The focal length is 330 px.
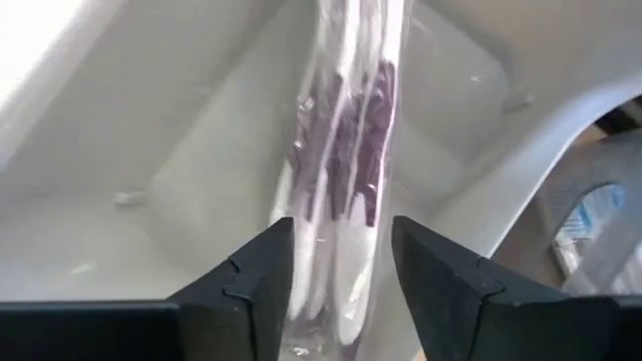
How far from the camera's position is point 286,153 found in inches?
6.47

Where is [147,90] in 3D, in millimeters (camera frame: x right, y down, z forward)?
(-62, -31, 117)

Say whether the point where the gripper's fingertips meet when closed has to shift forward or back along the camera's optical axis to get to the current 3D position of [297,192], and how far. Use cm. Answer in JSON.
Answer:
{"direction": "forward", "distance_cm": 2.9}

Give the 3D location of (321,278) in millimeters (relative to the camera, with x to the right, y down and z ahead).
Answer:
(1, 41, 132)

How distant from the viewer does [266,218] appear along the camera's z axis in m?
0.164

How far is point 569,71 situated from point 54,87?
177 millimetres

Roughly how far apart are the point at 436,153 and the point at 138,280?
0.163 metres

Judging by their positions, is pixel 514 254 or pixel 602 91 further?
pixel 514 254

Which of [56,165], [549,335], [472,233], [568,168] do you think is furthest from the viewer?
[568,168]

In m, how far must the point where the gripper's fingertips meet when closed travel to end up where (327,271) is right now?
0.030

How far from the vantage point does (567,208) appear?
0.152 metres

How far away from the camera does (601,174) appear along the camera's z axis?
12.9 cm

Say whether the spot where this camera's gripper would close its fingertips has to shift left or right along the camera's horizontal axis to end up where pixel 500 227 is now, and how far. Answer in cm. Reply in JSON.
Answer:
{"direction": "right", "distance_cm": 5.4}

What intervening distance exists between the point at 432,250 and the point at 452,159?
10.0cm

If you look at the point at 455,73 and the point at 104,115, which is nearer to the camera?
the point at 104,115

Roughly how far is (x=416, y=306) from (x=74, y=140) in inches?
4.48

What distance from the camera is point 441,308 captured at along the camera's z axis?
0.073 metres

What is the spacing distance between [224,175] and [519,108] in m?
0.151

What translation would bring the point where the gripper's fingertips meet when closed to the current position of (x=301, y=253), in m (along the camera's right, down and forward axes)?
(-0.018, 0.012, 0.023)

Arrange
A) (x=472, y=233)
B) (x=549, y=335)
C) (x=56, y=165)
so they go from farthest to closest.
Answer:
(x=472, y=233) → (x=56, y=165) → (x=549, y=335)

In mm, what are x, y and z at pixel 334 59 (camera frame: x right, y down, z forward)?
(6, -47, 129)

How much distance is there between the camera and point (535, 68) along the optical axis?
14.8 cm

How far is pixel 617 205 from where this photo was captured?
0.129m

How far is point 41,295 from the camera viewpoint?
0.161m

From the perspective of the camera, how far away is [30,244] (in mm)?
157

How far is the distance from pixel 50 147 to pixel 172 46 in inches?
1.96

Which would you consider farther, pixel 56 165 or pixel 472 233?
pixel 472 233
